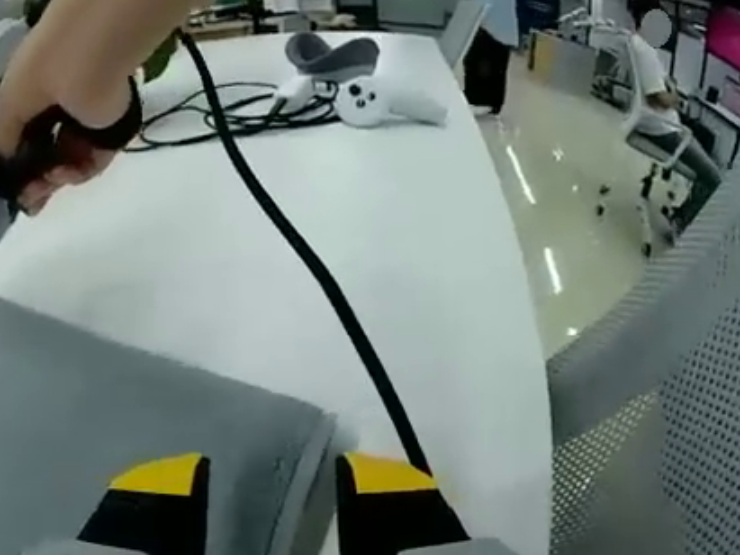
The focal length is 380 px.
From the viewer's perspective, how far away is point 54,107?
122 mm

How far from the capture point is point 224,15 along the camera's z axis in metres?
1.299

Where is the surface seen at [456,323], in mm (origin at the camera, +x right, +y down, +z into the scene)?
(50, 26, 216)

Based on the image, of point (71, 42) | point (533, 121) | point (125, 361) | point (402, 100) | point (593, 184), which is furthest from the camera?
point (533, 121)

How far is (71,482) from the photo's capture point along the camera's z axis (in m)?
0.117

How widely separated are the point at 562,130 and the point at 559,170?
1.054 meters

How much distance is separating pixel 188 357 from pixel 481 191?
27.7cm

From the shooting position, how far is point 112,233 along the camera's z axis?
0.851 ft

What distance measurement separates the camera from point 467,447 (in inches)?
6.27

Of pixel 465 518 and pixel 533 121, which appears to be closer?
pixel 465 518

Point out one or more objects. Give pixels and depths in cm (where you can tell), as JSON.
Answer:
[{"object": "grey towel", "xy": [67, 467], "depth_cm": 12.1}, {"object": "black cable", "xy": [339, 301]}, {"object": "white table", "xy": [265, 242], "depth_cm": 25.9}]

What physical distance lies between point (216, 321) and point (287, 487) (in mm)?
106

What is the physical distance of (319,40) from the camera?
61.0 cm

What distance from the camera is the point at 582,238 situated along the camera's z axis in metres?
1.955

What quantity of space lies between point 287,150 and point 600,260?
6.487ft

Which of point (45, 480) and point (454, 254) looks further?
point (454, 254)

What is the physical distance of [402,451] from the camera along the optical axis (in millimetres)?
157

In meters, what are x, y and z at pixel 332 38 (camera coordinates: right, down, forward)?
(-0.088, -0.805, 1.110)
